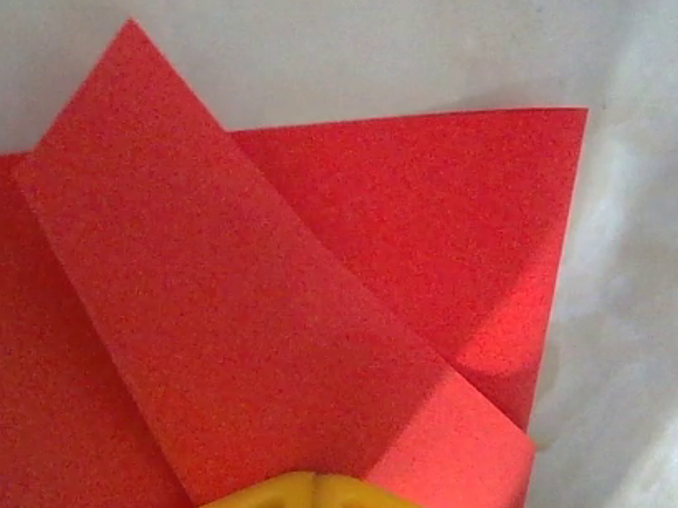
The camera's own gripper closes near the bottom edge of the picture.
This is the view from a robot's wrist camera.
How far to the side of the end effector does the layered red paper at pixel (50, 361) lie? Use m. A rough figure will do. Number only. Count right as positive. -0.03
